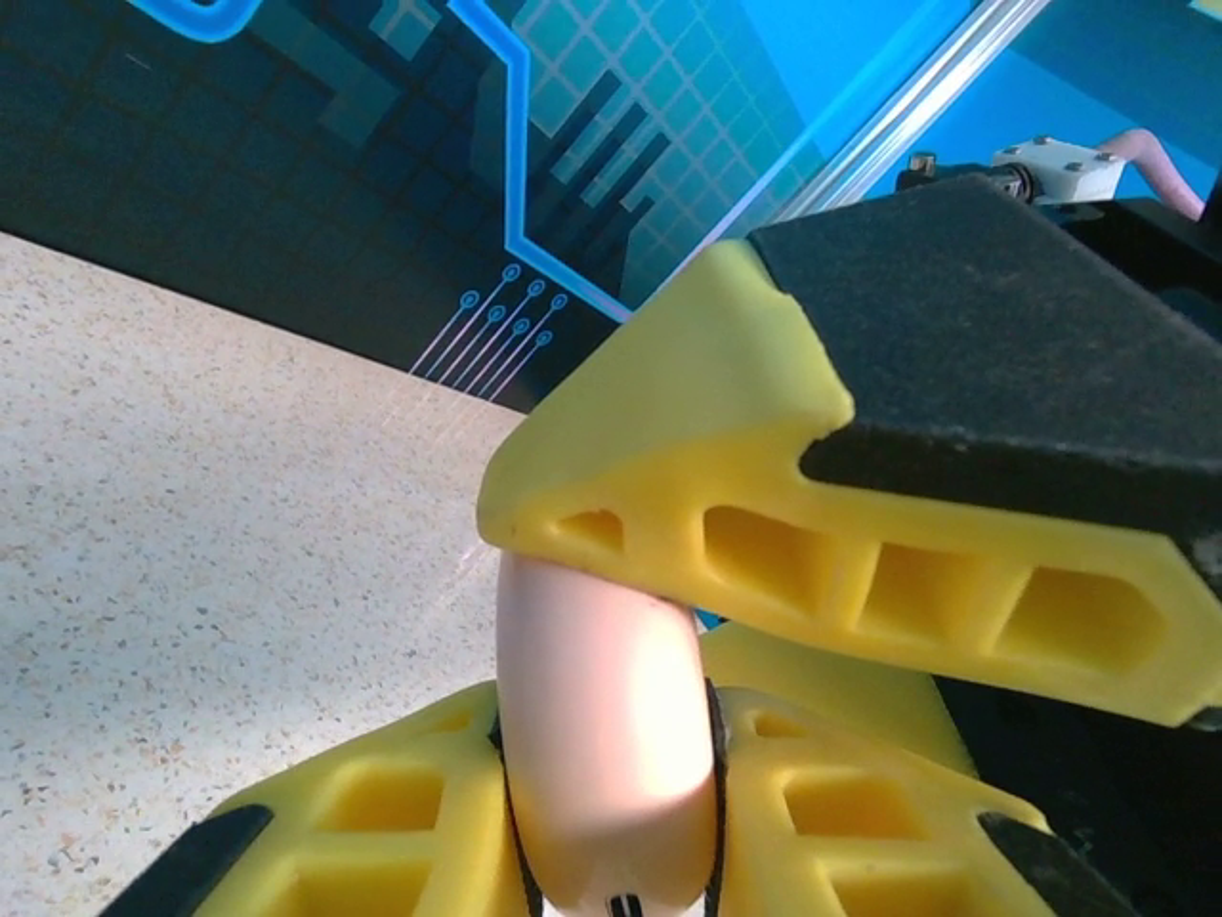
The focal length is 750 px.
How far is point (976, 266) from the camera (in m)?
0.068
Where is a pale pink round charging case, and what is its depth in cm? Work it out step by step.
Position in the image: (608, 688)
Endpoints: (503, 738), (711, 729)
Size in pixels = sqrt((711 - 503)^2 + (738 - 729)^2) = 208 px
Physical size: about 1.9 cm
Distance = focal length * physical size / size in pixels = 750 * 1.9 / 208 = 6.9 cm
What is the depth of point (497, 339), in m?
0.691
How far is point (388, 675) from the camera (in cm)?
36.0
